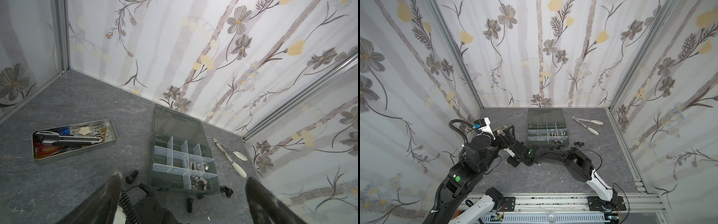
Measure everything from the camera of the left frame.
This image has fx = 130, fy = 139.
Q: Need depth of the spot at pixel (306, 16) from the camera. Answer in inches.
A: 20.5 inches.
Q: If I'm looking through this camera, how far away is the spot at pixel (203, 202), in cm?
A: It's roughly 49.2 centimeters from the lens.
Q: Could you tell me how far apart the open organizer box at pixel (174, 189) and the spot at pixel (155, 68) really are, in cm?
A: 50.0 centimeters or so.
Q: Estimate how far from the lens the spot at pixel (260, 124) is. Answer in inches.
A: 36.3 inches, roughly.
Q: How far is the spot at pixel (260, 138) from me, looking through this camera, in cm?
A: Maybe 91.3 centimeters.
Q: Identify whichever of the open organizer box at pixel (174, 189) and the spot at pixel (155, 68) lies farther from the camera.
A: The spot at pixel (155, 68), I'd say.
